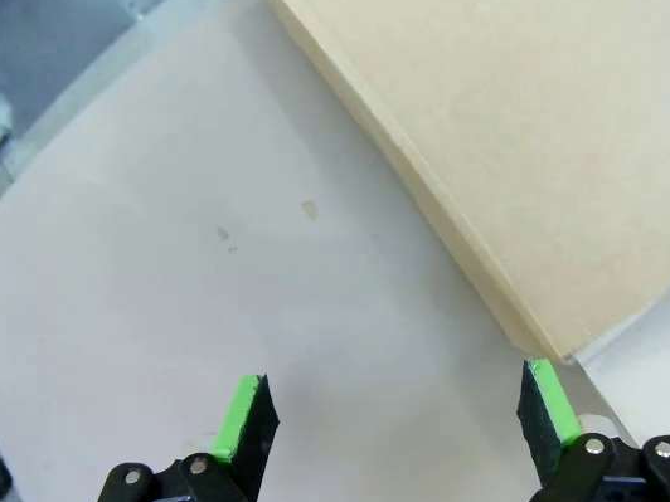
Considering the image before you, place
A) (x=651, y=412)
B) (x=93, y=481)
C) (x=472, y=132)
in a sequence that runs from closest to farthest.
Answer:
(x=472, y=132), (x=651, y=412), (x=93, y=481)

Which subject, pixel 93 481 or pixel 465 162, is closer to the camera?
pixel 465 162

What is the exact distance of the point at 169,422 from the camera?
0.283 metres

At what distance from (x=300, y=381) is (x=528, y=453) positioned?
144 mm

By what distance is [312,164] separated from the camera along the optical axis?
11.06 inches

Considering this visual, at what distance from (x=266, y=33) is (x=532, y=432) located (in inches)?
11.74

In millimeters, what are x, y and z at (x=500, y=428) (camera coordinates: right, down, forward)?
(95, 104, 240)

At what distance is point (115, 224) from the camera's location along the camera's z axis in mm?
309

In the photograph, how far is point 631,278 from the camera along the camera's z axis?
0.416 feet

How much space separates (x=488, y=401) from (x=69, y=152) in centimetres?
36.0

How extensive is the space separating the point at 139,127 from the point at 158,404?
200 mm

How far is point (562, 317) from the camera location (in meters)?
0.139

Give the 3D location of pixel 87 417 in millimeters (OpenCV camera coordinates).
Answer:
(-189, 126, 297)

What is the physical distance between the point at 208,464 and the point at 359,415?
17.4 cm

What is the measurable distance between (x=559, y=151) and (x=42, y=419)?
401mm

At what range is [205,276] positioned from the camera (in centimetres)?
28.8

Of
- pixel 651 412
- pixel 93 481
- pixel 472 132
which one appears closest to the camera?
pixel 472 132

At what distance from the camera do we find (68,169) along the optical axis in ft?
1.074

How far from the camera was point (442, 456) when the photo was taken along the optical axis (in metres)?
0.245

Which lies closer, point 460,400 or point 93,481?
point 460,400

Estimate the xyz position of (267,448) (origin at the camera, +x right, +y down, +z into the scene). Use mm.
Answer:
(-21, 60, 130)

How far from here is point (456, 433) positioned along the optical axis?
245 mm

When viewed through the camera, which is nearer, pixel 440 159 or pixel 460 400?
pixel 440 159
